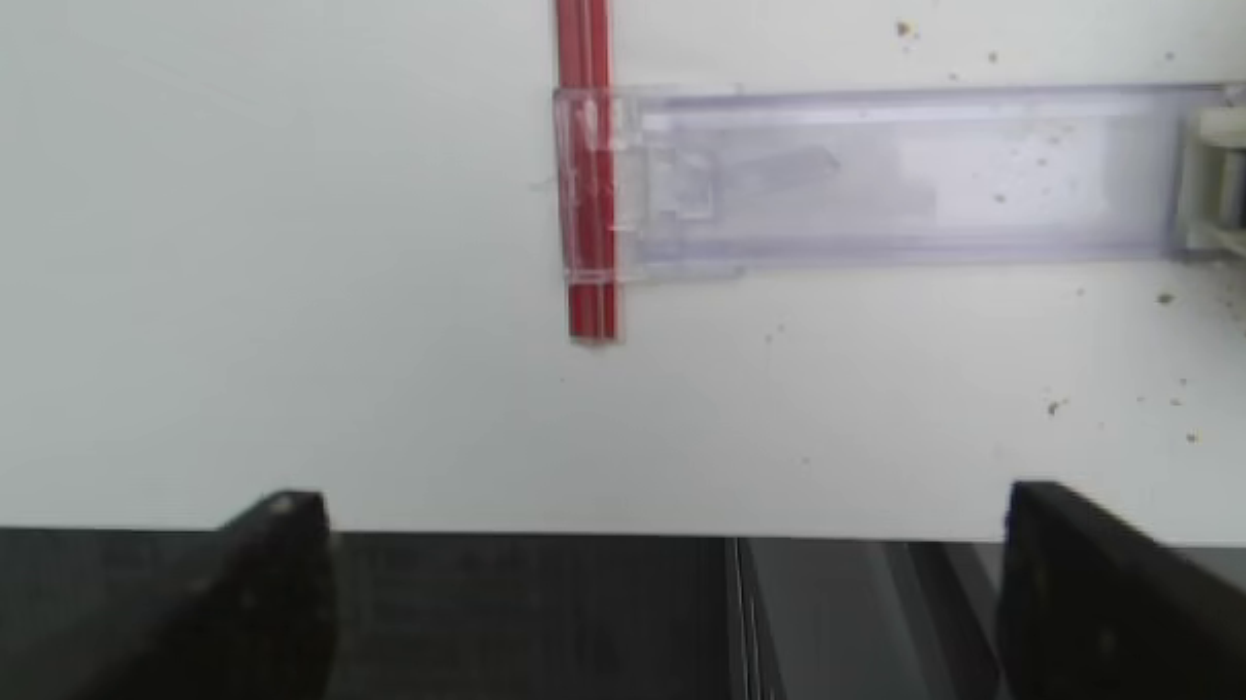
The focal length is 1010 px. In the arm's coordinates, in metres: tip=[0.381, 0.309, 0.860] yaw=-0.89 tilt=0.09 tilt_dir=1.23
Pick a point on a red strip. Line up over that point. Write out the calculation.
Red strip: at (581, 108)
Spot straight below the gripper: (682, 318)
Offset right in the image: about -0.020 m
Offset up in the image: about 0.045 m
Image right, in the arm's axes = (cos(yaw), sin(yaw)) = (cos(-0.89), sin(-0.89)) = (0.629, -0.777)
Image up, in the arm's axes = (-sin(yaw), cos(yaw)) = (0.777, 0.629)
Move = offset right * image right + offset up * image up = -0.020 * (0.629, -0.777) + 0.045 * (0.777, 0.629) = (0.022, 0.044) m
Target = tip + move = (0.381, 0.309) + (0.022, 0.044) = (0.403, 0.353) m
Length of the move = sqrt(0.022^2 + 0.044^2) = 0.049 m
Lined up already (within 0.02 m)? 0.049 >= 0.02, so no
